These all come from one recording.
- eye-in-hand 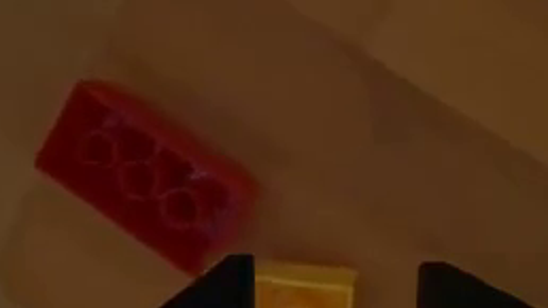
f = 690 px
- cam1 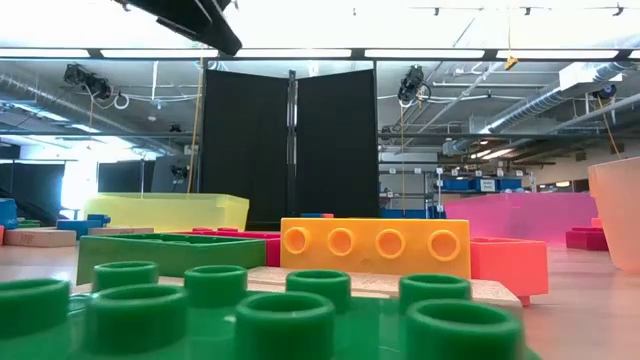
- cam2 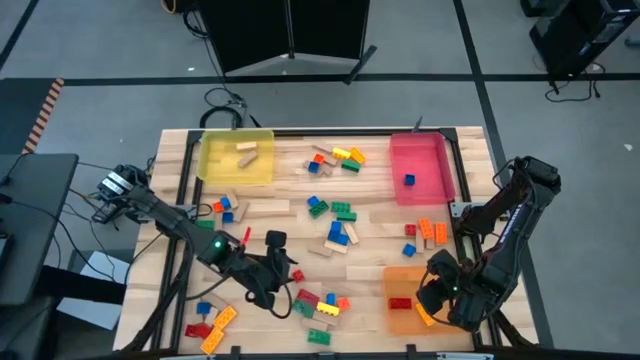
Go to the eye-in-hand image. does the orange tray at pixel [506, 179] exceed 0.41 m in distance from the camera No
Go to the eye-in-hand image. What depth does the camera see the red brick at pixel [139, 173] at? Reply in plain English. Looks like 0.218 m.
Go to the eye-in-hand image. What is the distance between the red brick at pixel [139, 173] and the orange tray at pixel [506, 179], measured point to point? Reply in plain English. Estimated: 0.115 m.
